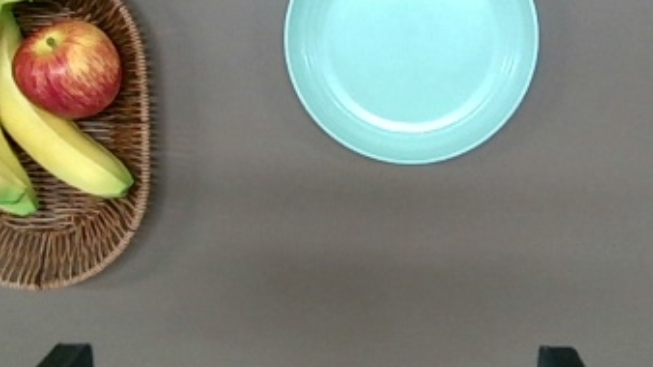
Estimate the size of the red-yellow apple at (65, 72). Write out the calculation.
Physical size ≈ 7.4 cm
Opposite edges: (24, 93), (114, 49)
Size in pixels = sqrt((114 - 24)^2 + (93 - 49)^2) = 100 px
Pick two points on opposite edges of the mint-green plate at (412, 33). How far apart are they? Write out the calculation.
Physical size ≈ 19.8 cm
Opposite edges: (284, 37), (538, 37)
Size in pixels = 538 - 284 = 254 px
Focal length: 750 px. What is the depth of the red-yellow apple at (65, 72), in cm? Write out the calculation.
Distance = focal length * physical size / size in pixels = 750 * 7.4 / 100 = 55.5 cm
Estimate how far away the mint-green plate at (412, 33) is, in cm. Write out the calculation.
Distance = focal length * physical size / size in pixels = 750 * 19.8 / 254 = 58.5 cm
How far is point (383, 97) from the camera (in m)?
0.609
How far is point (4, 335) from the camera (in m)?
0.655
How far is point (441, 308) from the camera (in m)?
0.632
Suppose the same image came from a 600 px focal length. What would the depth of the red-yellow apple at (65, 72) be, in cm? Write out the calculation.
Distance = focal length * physical size / size in pixels = 600 * 7.4 / 100 = 44.4 cm
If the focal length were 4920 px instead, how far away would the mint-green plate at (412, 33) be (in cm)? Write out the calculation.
Distance = focal length * physical size / size in pixels = 4920 * 19.8 / 254 = 383.5 cm
